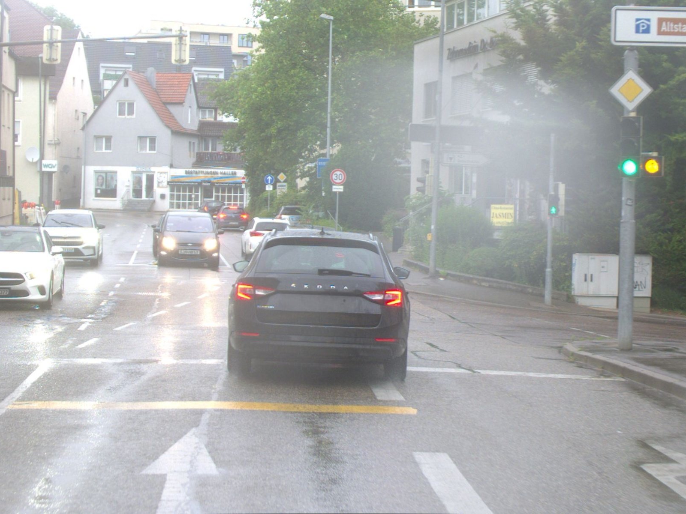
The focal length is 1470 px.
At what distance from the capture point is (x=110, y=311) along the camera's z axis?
24382 millimetres

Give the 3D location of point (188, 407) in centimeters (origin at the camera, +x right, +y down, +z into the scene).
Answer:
(-128, 124, 1218)

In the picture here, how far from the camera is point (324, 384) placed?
13281 millimetres

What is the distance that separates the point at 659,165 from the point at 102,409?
2826 centimetres

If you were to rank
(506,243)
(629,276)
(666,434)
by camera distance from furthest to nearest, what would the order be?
(506,243) → (629,276) → (666,434)

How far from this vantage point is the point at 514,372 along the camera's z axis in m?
16.6

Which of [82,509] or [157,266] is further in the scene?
[157,266]

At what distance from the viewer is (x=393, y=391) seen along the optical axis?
13797mm

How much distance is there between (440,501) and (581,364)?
10692 millimetres

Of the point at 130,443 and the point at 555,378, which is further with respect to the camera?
the point at 555,378

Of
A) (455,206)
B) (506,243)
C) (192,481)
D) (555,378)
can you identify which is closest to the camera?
(192,481)

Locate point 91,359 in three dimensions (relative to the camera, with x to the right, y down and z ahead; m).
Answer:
(-2.78, 1.12, 16.17)

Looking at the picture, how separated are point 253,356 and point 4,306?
12781 mm

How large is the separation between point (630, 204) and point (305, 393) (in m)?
26.5

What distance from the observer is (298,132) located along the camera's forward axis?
2698 inches

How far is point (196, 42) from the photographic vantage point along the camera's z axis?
38.1 meters

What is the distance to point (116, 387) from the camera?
44.6 ft

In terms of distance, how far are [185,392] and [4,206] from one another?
4189cm

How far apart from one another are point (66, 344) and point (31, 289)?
7.16 meters

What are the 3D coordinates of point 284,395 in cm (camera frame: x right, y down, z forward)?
(-52, 122, 1303)

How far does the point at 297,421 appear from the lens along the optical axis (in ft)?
36.9

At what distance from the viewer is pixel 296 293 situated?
1322 cm

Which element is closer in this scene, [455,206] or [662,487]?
[662,487]
